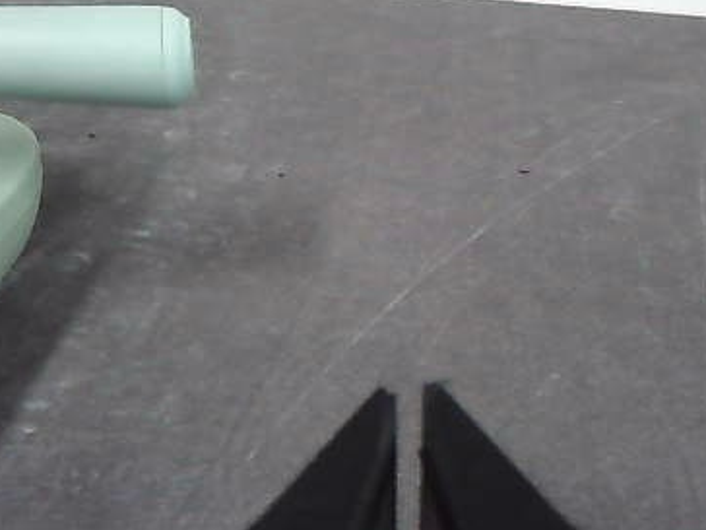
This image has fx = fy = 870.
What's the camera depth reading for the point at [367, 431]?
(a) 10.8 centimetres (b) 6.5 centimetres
a
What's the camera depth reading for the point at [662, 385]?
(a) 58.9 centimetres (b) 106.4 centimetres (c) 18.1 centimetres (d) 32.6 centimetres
d
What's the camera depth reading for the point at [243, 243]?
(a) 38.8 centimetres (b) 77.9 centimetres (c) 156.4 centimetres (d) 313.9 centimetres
a
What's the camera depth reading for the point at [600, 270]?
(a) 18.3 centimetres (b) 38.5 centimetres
b
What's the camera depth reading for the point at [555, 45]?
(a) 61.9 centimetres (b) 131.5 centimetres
a
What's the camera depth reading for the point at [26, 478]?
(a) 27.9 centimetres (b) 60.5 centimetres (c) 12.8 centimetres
a
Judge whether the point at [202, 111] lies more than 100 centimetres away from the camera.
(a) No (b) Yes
a
